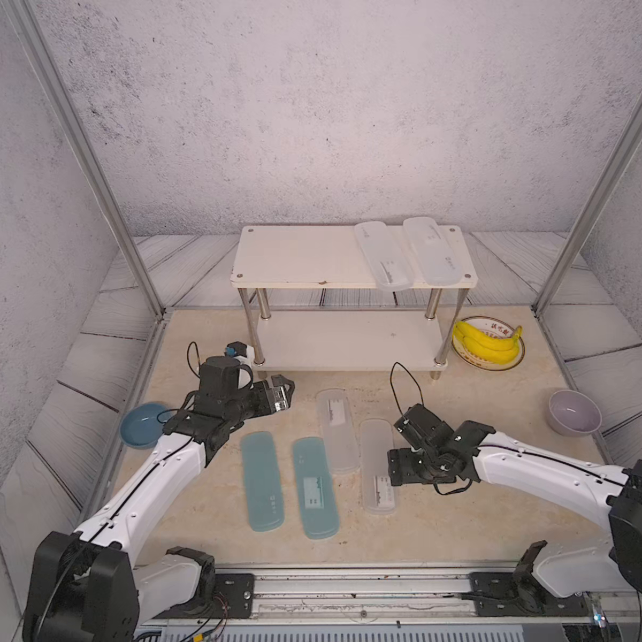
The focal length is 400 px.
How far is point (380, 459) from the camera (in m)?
0.919
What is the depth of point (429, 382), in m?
1.067
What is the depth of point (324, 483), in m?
0.878
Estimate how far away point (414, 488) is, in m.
0.884
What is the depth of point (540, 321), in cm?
126.6
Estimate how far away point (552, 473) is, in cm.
50.7
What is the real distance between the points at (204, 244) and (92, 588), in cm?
87.5
